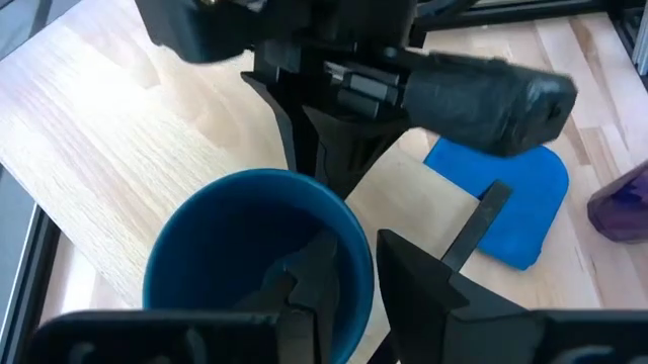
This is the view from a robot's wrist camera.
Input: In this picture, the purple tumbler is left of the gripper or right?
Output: For the purple tumbler, it's right.
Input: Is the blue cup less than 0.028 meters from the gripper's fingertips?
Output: no
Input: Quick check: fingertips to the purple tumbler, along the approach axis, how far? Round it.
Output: Still 0.19 meters.
